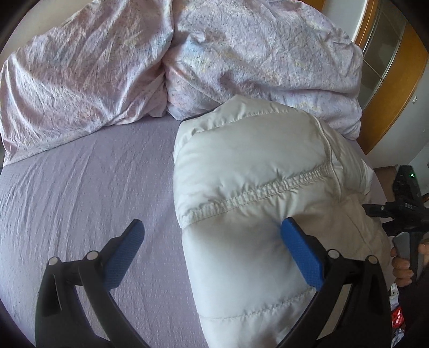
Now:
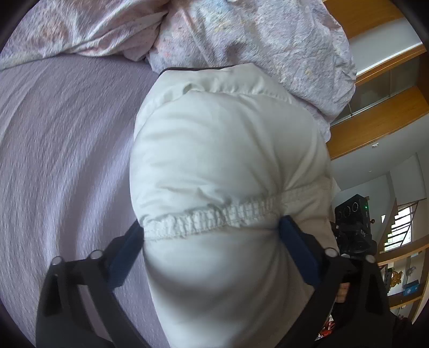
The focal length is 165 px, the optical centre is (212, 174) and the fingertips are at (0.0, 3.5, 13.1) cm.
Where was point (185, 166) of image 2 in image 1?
[195, 180]
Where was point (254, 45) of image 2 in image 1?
[238, 67]
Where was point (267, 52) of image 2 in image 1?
[253, 66]
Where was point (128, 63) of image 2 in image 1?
[156, 119]
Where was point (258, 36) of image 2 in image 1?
[238, 58]
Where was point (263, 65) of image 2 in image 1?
[255, 78]
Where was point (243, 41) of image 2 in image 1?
[227, 69]
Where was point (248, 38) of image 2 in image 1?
[230, 64]
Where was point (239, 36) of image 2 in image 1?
[223, 67]
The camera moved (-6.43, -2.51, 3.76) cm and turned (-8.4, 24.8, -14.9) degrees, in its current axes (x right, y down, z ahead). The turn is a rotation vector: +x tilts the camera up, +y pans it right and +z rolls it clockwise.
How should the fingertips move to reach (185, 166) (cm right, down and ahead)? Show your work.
In image 1: (195, 180)
Lens distortion: small
Corrected for the turn = (195, 180) rotated by (8.4, -24.8, 14.9) degrees = (117, 139)
Disparity in x = 117 - 185 = -68 px
Pixels from centre = 117 - 212 = -95 px
Depth = (focal length * move right - pixels from centre * move ahead) / disparity = (165 * (-6.43) - (-95) * 3.76) / (-68) = (-1060.95 - (-357.2)) / (-68) = -703.75 / (-68) = 10.3 cm
Right of the camera = (x - centre x) * depth / focal length = (185 - 212) * 10.3 / 165 = -1.7 cm
Down from the camera = (y - centre y) * depth / focal length = (166 - 174) * 10.3 / 165 = -0.5 cm
Offset = (right, down, depth) - fingertips = (-1.7, -0.5, 10.3) - (0.0, 3.5, 13.1) = (-1.7, -4.0, -2.8) cm
Would the fingertips close on that exact spot? no
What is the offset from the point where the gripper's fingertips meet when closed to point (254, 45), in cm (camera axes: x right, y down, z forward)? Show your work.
In image 1: (238, 67)
Lens distortion: large, but it has little effect on this depth
Corrected for the turn = (238, 67) rotated by (8.4, -24.8, 14.9) degrees = (198, 33)
Disparity in x = 198 - 254 = -56 px
Pixels from centre = 198 - 212 = -14 px
Depth = (focal length * move right - pixels from centre * move ahead) / disparity = (165 * (-6.43) - (-14) * 3.76) / (-56) = (-1060.95 - (-52.64)) / (-56) = -1008.31 / (-56) = 18.0 cm
Right of the camera ~ 6.0 cm
Down from the camera ~ -18.8 cm
Offset = (right, down, depth) - fingertips = (6.0, -18.8, 18.0) - (0.0, 3.5, 13.1) = (6.0, -22.3, 4.9) cm
Would the fingertips close on that exact spot? no
